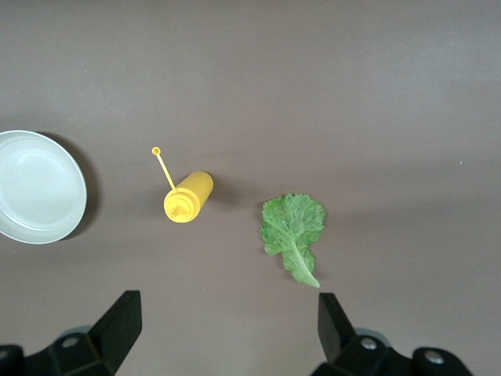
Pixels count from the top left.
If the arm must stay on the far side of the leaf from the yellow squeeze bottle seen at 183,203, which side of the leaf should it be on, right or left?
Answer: right
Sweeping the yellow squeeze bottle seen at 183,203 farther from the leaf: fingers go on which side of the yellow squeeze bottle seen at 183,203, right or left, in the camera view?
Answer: right
